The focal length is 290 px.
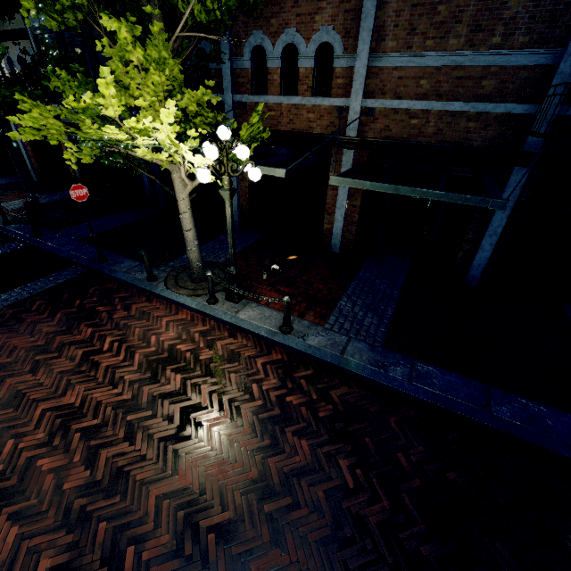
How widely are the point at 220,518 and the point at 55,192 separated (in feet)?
53.2

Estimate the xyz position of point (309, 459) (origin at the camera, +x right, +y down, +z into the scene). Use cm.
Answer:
(33, 245, 401)

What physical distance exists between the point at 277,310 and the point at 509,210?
237 inches

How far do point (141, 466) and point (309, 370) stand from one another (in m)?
2.94

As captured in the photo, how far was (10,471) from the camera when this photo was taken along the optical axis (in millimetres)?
3752

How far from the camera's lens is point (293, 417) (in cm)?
454

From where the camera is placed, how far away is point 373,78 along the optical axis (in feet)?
23.0

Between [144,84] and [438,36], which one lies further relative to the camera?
[438,36]

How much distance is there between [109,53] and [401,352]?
22.9ft

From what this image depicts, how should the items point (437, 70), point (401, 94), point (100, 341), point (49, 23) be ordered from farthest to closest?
point (401, 94) → point (437, 70) → point (100, 341) → point (49, 23)

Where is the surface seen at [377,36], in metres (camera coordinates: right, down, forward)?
(2.13, -5.76, 6.59)

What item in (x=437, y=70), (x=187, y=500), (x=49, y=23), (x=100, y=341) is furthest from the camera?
(x=437, y=70)

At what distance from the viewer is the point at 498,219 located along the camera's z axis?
702 centimetres

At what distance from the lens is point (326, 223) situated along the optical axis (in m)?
9.33

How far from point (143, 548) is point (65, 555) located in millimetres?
806

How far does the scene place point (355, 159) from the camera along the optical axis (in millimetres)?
8023

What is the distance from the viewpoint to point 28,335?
19.3ft

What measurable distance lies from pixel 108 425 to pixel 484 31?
1001 centimetres

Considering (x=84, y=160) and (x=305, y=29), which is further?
(x=305, y=29)

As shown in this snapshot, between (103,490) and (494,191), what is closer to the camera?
(103,490)

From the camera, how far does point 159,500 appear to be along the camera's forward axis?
3539 mm

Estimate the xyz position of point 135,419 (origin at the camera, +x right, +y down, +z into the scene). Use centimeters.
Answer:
(-232, 208, 441)

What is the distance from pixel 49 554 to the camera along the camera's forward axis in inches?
122
